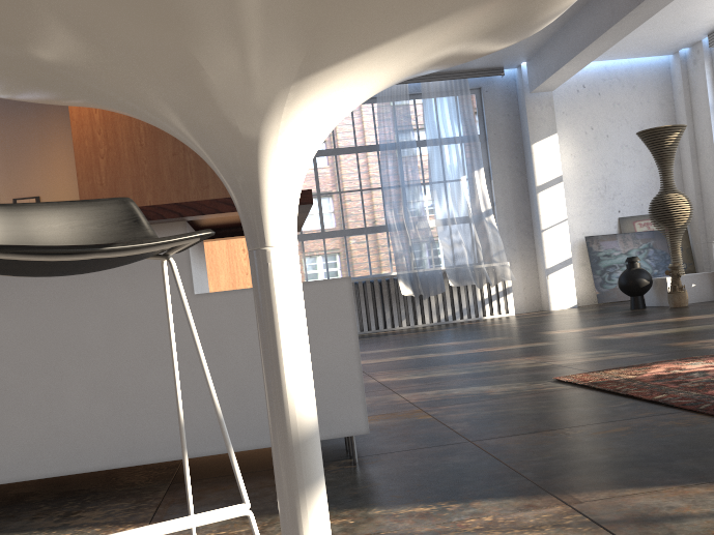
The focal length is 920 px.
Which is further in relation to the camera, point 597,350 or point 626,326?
point 626,326

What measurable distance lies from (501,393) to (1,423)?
2.54m

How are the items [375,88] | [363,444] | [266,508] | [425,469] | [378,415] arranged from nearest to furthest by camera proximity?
[375,88] → [266,508] → [425,469] → [363,444] → [378,415]

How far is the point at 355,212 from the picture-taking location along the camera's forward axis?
14685 millimetres

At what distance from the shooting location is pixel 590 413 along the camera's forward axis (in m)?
3.71

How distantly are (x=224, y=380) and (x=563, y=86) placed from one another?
13.1 m

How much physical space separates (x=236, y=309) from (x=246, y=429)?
41 cm

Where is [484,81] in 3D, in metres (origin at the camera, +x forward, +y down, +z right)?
(15.02, -3.04, 2.08)

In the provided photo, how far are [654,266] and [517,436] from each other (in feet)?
40.5

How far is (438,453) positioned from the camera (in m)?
3.22

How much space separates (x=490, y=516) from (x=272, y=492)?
2.91 feet

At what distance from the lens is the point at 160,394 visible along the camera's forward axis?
122 inches

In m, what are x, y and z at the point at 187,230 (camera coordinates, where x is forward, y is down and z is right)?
(3.14, -0.13, -0.58)

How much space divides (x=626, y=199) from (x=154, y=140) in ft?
37.5

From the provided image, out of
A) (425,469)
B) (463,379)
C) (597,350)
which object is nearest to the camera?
(425,469)

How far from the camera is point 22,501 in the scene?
3.28 meters

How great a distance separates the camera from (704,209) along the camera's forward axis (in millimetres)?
14887

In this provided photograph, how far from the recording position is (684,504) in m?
2.16

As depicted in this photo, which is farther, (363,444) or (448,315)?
(448,315)

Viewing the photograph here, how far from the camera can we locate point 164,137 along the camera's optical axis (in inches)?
206

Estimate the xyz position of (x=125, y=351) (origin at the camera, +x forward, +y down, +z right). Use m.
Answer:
(3.10, 0.28, -0.78)

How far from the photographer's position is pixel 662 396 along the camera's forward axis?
12.6 feet

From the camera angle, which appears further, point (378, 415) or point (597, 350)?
point (597, 350)
